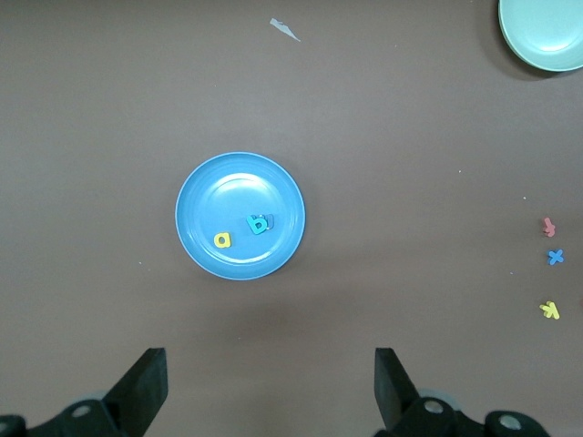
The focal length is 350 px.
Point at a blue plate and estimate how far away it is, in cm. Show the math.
Location: (240, 195)
Edges: (176, 216), (304, 216)
Apparent size = 304 - 176 = 128 px
Physical size ≈ 19.6 cm
Depth = focal length · physical size / apparent size = 350 · 19.6 / 128 = 53.6 cm
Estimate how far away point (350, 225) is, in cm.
57.4
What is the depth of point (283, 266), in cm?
57.6
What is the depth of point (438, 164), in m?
0.570
